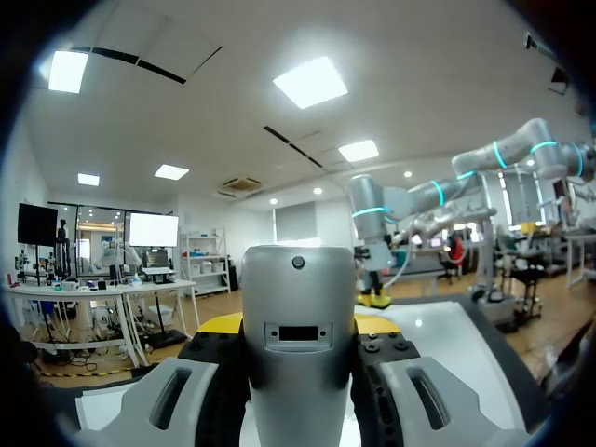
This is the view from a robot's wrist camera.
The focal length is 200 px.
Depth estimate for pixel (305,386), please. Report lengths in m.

0.06

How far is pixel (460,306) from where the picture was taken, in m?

0.46

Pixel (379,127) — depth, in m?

2.46

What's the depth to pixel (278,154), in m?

3.20

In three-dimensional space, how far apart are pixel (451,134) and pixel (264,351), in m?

3.77

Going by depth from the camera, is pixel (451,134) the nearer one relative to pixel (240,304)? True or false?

True

